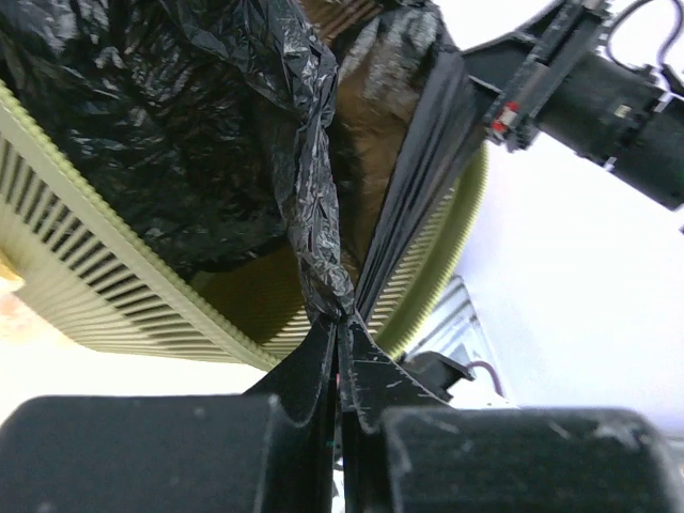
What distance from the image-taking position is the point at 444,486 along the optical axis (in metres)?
0.030

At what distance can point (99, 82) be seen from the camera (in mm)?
242

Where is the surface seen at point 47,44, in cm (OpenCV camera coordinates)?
(-14.2, -10.2, 21.9)

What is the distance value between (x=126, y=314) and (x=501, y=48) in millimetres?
294

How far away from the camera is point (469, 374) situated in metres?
0.474

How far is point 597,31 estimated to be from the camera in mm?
284

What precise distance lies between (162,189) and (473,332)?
24.22 inches

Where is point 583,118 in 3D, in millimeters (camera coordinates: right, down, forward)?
(157, -90, 299)

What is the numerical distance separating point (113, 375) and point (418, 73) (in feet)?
1.144

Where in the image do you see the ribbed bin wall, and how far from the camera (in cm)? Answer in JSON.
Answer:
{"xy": [60, 267], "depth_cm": 23.4}

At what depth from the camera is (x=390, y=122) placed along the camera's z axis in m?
0.294

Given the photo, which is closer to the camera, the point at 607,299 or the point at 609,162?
the point at 609,162

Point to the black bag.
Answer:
(199, 128)

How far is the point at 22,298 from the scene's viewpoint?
355 millimetres

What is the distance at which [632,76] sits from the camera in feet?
0.954

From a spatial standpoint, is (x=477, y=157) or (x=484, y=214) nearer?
(x=477, y=157)

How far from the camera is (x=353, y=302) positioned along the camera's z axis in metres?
0.133

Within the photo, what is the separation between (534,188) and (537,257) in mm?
104
